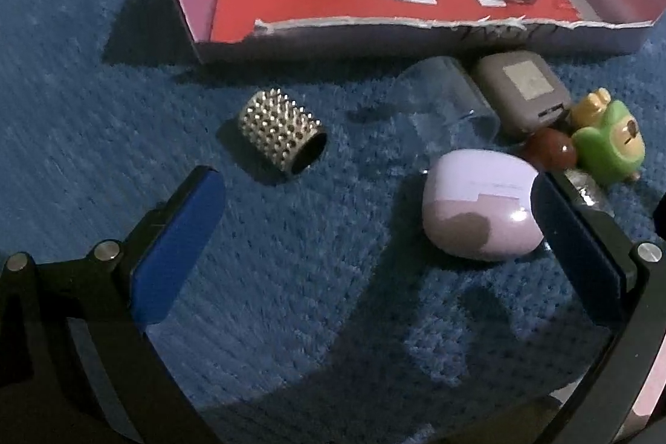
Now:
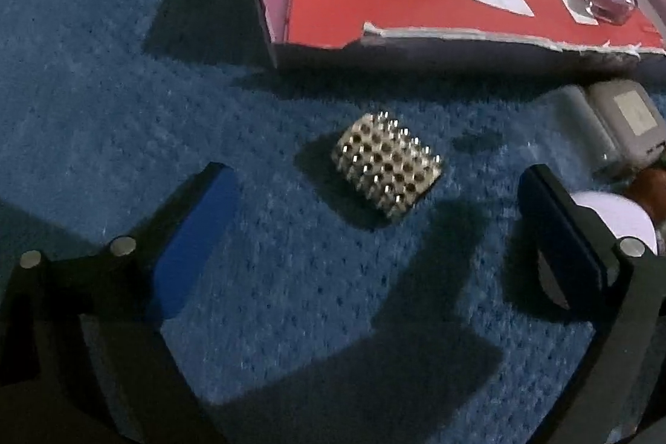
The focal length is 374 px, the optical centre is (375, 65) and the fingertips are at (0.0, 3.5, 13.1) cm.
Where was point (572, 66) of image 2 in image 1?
[465, 42]
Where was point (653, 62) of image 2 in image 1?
[547, 33]
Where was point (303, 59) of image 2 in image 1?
[219, 54]
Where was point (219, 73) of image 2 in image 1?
[160, 73]
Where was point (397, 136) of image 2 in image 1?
[285, 106]
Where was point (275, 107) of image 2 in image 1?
[202, 95]
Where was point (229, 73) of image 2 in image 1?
[168, 72]
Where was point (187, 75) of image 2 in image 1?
[135, 76]
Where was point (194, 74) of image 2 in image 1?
[141, 75]
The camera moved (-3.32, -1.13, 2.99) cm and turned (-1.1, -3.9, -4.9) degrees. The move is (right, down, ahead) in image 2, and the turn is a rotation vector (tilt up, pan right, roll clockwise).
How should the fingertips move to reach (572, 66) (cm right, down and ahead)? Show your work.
Same point in image 1: (465, 42)
Lens distortion: too large to triangulate
Depth ≈ 14.5 cm
Right of the camera ≈ 8.5 cm
Down from the camera ≈ 0.0 cm
From the fingertips = (right, down, depth) − fingertips = (8.5, 0.0, 14.5) − (0.0, 3.5, 13.1) = (8.5, -3.5, 1.4) cm
Between the fingers? no
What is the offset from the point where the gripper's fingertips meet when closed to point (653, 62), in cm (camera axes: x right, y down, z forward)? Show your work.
Same point in image 1: (547, 33)
Lens distortion: too large to triangulate
Depth ≈ 14.9 cm
Right of the camera ≈ 13.9 cm
Down from the camera ≈ -0.1 cm
From the fingertips = (right, down, depth) − fingertips = (13.9, -0.1, 14.9) − (0.0, 3.5, 13.1) = (13.9, -3.6, 1.8) cm
Between the fingers? no
